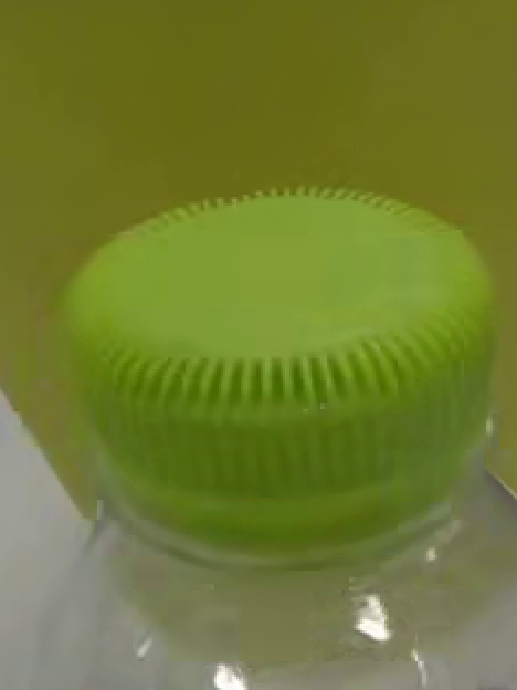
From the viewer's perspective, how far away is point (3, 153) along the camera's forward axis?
148mm

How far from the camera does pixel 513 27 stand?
0.14m

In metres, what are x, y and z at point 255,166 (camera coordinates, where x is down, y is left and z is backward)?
(-0.027, 0.000, -0.139)

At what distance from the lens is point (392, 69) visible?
0.436ft

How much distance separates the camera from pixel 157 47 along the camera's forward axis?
126 mm

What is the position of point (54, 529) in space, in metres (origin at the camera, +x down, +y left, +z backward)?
(0.070, 0.076, -0.327)

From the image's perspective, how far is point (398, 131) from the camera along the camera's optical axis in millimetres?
140

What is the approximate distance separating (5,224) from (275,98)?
0.191 feet

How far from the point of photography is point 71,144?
14.2 cm

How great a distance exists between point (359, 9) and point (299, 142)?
0.02 m

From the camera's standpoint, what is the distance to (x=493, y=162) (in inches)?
6.00

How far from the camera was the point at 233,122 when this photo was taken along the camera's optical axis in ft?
0.44

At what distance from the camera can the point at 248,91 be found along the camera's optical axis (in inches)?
5.17

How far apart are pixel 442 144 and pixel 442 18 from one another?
0.071 ft

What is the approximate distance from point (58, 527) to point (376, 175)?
227 millimetres

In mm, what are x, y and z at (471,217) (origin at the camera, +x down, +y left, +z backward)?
(-23, -39, -159)
